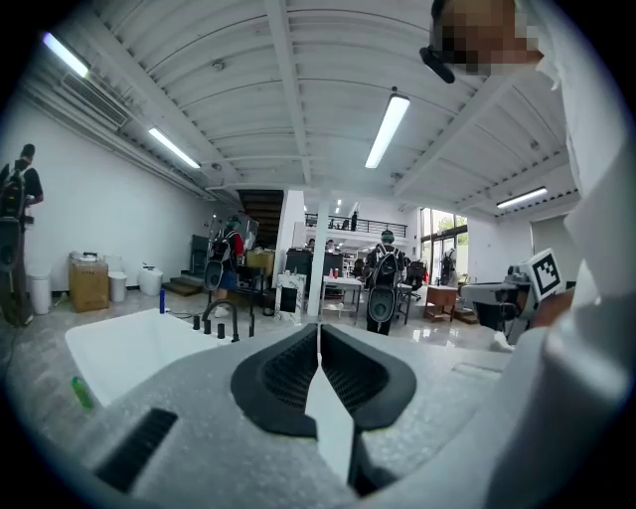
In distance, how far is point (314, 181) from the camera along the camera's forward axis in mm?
3148

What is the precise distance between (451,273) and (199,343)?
568.4cm

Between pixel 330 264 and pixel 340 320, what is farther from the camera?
pixel 330 264

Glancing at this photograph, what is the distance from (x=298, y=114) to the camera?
146.3 cm

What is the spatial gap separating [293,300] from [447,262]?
4.617 meters

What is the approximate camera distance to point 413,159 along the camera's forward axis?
206.5cm

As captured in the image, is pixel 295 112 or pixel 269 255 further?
pixel 269 255

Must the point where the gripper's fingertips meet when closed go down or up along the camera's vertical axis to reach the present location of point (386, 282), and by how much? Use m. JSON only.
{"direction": "down", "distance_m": 0.401}

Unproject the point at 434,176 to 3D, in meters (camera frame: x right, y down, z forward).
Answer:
(2.297, -1.483, 2.357)

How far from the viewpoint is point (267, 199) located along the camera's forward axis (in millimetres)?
3846

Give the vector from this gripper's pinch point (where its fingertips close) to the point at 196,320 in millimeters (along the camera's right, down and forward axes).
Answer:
(-791, 391, 643)

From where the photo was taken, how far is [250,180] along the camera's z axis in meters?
3.155

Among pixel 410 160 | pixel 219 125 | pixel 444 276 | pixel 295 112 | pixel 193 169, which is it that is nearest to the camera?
pixel 295 112

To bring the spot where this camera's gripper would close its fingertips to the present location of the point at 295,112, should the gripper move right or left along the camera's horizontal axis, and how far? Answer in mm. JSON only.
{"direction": "left", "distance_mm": 280}

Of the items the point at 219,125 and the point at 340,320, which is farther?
the point at 340,320

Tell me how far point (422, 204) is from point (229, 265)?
169.64 inches

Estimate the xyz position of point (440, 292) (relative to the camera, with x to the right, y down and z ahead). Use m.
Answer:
(2.675, 0.913, 2.703)

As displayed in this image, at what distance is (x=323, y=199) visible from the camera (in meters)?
3.131

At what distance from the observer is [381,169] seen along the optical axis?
255.4cm

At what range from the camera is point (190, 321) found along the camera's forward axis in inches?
68.55

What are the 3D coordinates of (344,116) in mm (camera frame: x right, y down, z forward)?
(328, -1726, 1530)

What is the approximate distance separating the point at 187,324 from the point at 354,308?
2761mm

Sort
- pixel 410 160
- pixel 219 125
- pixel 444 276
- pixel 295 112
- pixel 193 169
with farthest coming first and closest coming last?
pixel 444 276 > pixel 193 169 > pixel 410 160 > pixel 219 125 > pixel 295 112

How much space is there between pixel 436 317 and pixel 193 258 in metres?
6.535

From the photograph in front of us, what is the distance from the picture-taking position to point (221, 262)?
7.047ft

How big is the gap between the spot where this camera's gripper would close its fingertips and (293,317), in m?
2.701

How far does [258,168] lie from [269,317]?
3.077 m
